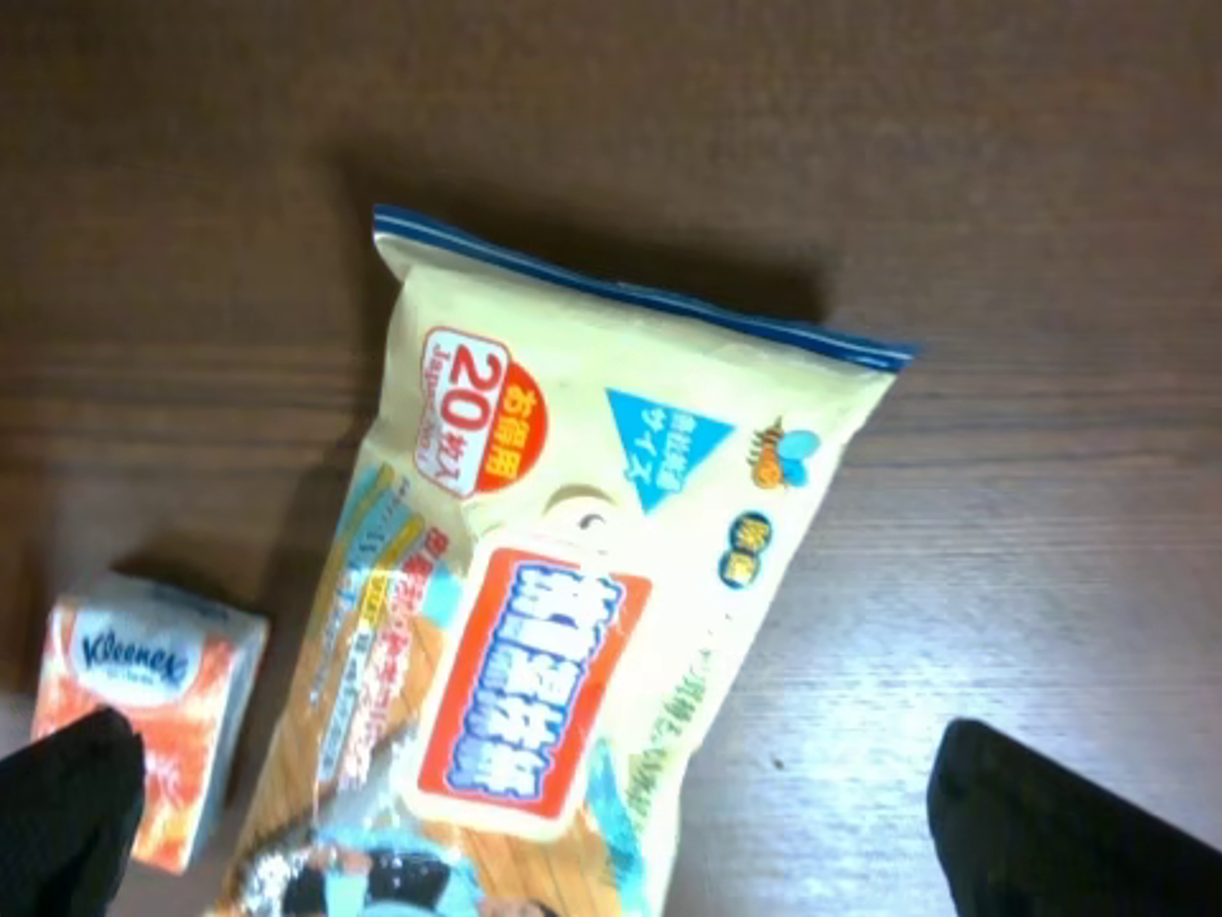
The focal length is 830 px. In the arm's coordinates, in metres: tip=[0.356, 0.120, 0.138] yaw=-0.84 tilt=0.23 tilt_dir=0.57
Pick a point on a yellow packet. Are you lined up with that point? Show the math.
Yellow packet: at (604, 447)
Going straight down, the gripper lands at: (517, 515)
Gap right in the image: about 0.020 m
Gap up in the image: about 0.017 m
Image right, in the arm's axes = (cos(yaw), sin(yaw)) = (cos(-0.84), sin(-0.84)) = (0.667, -0.745)
Image up, in the arm's axes = (-sin(yaw), cos(yaw)) = (0.745, 0.667)
Move = gap right * image right + gap up * image up = 0.020 * (0.667, -0.745) + 0.017 * (0.745, 0.667) = (0.026, -0.004) m
New position = tip + move = (0.356, 0.120) + (0.026, -0.004) = (0.382, 0.116) m
Length of the move = sqrt(0.026^2 + (-0.004)^2) = 0.026 m
Lined up (within 0.02 m)? 0.026 >= 0.02, so no
